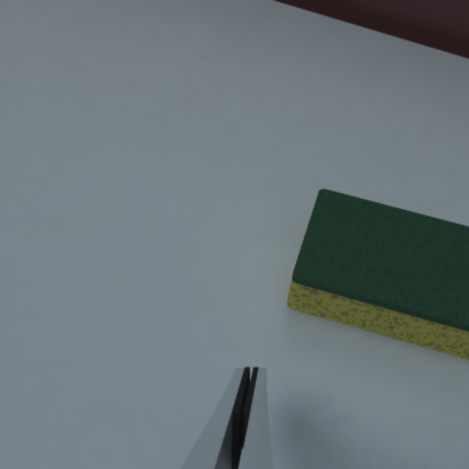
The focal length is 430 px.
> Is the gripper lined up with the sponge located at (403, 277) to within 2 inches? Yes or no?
no
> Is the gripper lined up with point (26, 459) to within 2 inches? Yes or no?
no
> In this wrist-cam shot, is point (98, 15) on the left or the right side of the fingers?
left
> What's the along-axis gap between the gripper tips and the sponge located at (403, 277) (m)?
about 0.058 metres
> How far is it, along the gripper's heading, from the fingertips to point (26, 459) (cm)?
about 1.5 centimetres
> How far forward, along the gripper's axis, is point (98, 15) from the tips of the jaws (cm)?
about 28.7 centimetres
